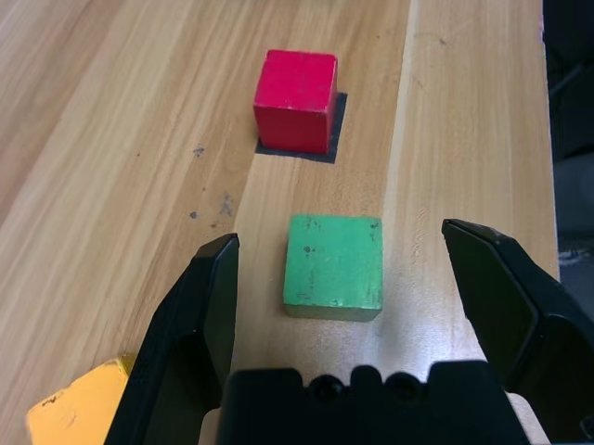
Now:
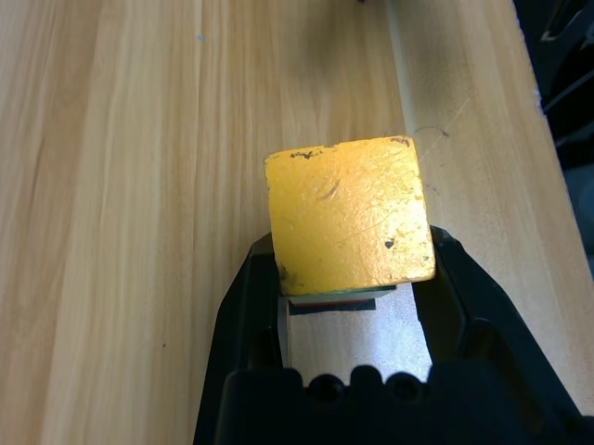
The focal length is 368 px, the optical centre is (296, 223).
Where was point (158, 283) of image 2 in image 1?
[150, 107]
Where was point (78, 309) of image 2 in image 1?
[79, 114]
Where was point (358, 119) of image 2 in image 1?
[365, 18]
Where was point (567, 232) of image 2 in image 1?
[539, 137]
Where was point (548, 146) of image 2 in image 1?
[541, 66]
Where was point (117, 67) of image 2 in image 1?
out of view
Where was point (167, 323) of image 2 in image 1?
[147, 138]
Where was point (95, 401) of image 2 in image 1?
[66, 183]
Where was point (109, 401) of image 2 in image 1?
[78, 186]
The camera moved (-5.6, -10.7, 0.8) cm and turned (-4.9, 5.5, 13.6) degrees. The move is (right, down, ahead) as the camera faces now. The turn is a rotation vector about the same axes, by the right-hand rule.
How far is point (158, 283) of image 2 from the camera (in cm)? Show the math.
Match in image 1: (150, 107)
Lens distortion: small
Without the rotation = (150, 107) rotated by (4.9, -5.5, -13.6) degrees = (73, 110)
Parallax in y = 110 - 283 = -173 px
Pixels from centre = 110 - 223 = -113 px
Depth = (focal length * move down - pixels from centre * move ahead) / parallax = (368 * (-10.7) - (-113) * 0.8) / (-173) = (-3937.6 - (-90.4)) / (-173) = -3847.2 / (-173) = 22.2 cm
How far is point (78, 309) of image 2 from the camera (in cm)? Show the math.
Match in image 1: (79, 114)
Lens distortion: small
Without the rotation = (79, 114) rotated by (4.9, -5.5, -13.6) degrees = (-4, 135)
Parallax in y = 135 - 309 = -174 px
Pixels from centre = 135 - 223 = -88 px
Depth = (focal length * move down - pixels from centre * move ahead) / parallax = (368 * (-10.7) - (-88) * 0.8) / (-174) = (-3937.6 - (-70.4)) / (-174) = -3867.2 / (-174) = 22.2 cm
